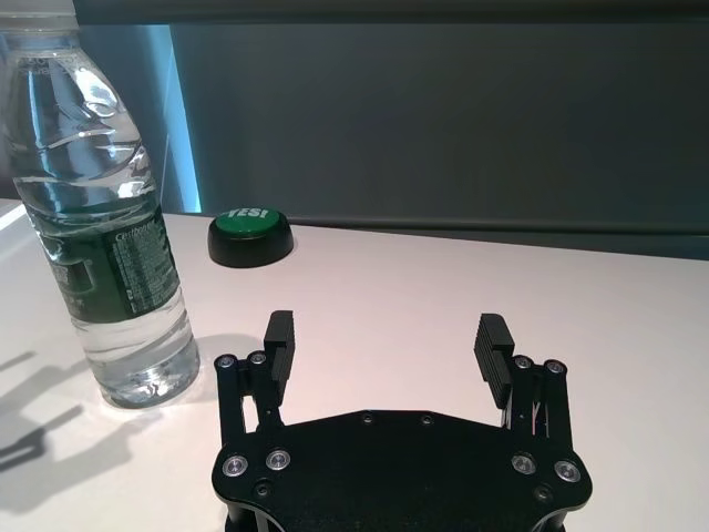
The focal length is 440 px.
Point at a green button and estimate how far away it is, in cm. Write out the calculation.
Location: (247, 222)
Opposite edges: (216, 222), (277, 222)
Apparent span = 277 - 216 = 61 px
Physical span: about 6.1 cm
Distance from the camera = focal length * physical span / apparent span = 440 * 6.1 / 61 = 44.0 cm
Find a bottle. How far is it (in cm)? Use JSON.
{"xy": [80, 165], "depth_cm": 19.9}
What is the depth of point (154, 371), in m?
0.264
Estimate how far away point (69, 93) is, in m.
0.192
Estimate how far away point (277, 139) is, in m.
0.979
